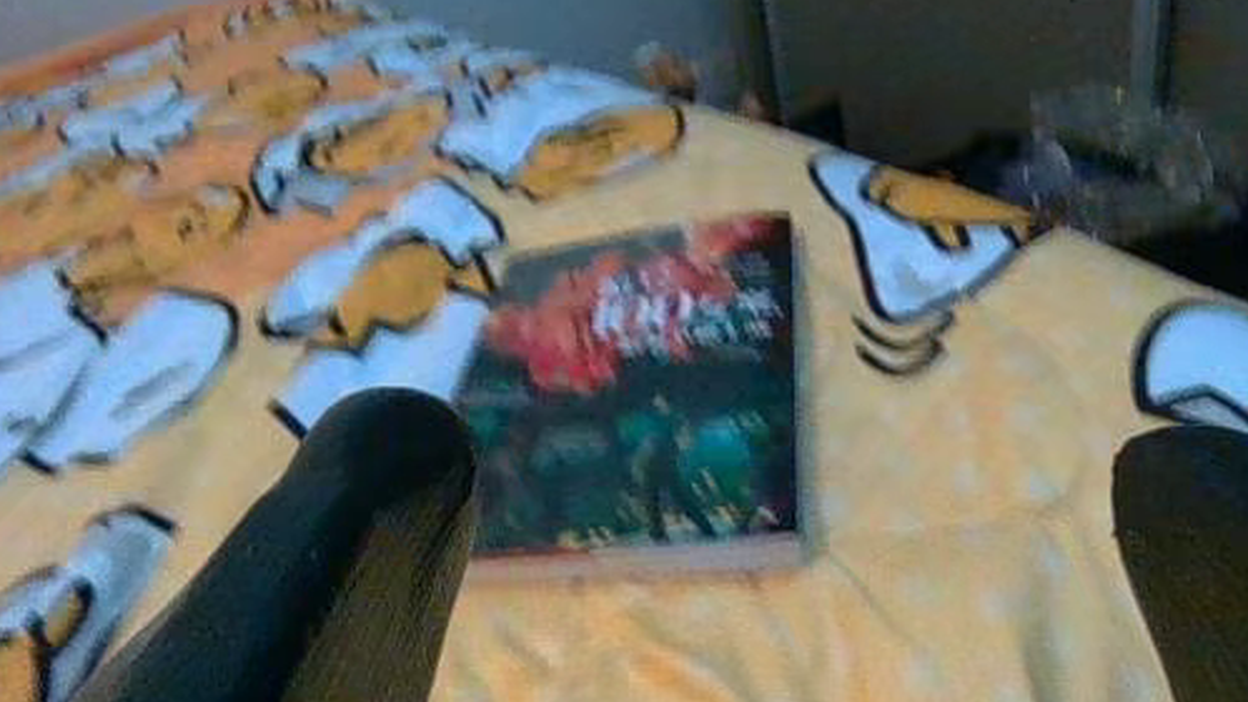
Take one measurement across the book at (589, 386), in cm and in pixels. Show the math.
Actual size ≈ 13.6 cm
Opposite edges: (459, 393), (797, 375)
Size in the image = √((797 - 459)² + (393 - 375)²) = 338 px
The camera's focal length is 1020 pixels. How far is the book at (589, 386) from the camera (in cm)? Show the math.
Distance = focal length · actual size / size in the image = 1020 · 13.6 / 338 = 41.0 cm
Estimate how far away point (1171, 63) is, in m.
1.120
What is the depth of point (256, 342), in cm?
48.3
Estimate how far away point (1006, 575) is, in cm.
31.3
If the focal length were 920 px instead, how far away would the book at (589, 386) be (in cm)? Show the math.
Distance = focal length · actual size / size in the image = 920 · 13.6 / 338 = 37.0 cm
